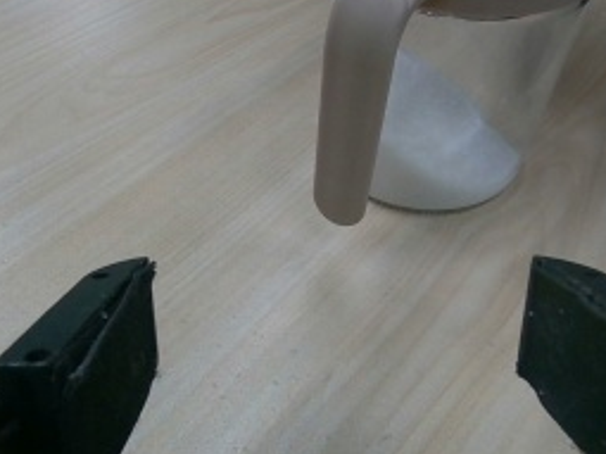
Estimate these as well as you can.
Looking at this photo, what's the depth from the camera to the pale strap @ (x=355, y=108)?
0.132 m
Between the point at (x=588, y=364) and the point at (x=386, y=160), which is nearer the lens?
the point at (x=588, y=364)
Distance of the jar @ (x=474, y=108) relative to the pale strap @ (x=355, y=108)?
0.056 m
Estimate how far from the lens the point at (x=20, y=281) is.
0.174 m
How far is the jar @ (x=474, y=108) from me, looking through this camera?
0.168 m
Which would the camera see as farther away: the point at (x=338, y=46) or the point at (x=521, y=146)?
the point at (x=521, y=146)
